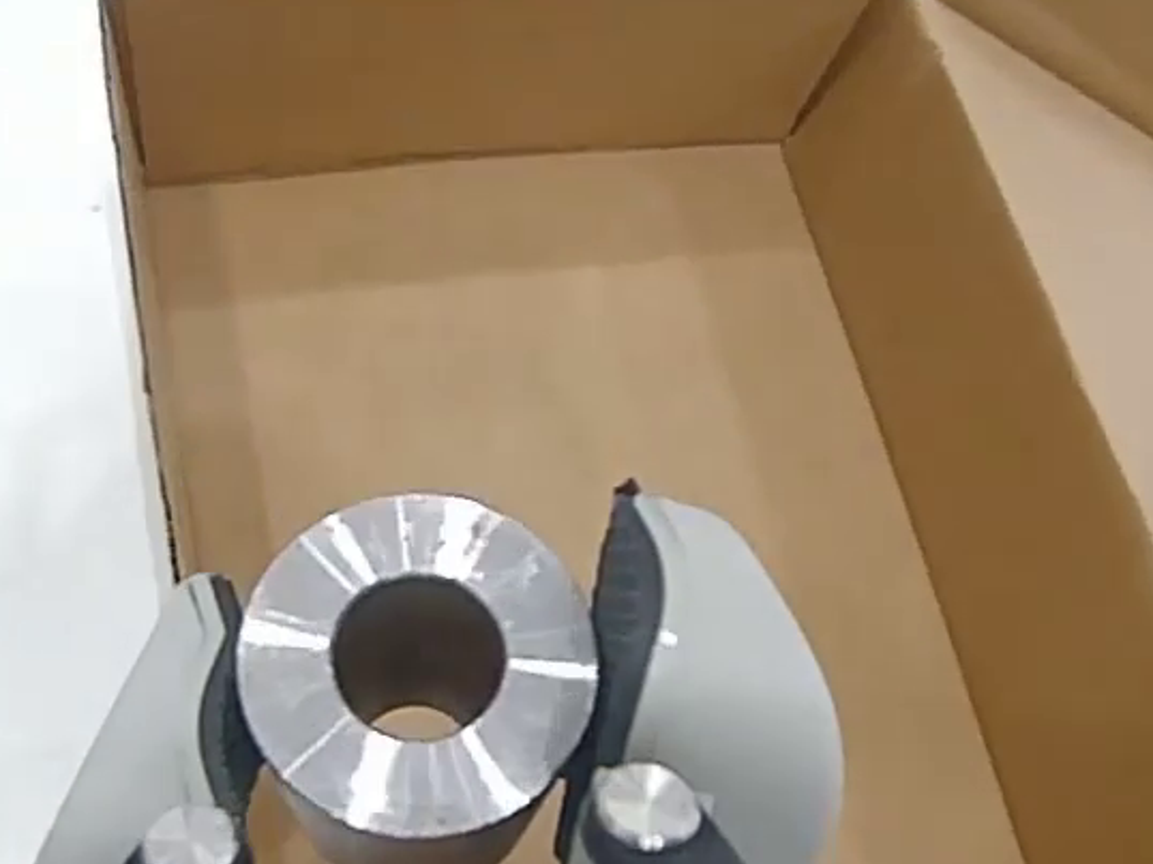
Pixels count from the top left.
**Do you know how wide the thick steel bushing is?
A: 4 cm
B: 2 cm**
A

